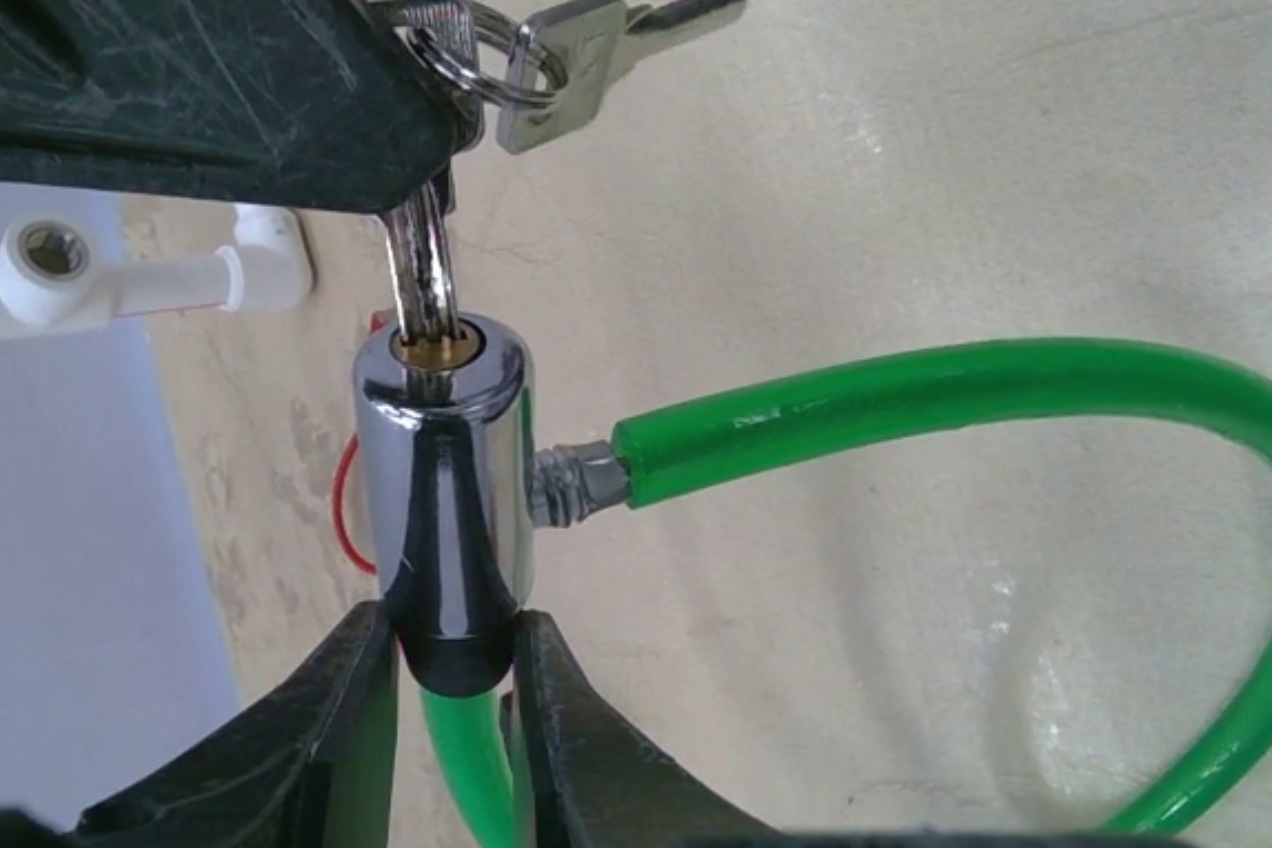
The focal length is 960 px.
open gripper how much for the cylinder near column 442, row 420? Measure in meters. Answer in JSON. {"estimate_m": 0.019}
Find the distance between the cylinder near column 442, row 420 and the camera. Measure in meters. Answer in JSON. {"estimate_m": 0.107}
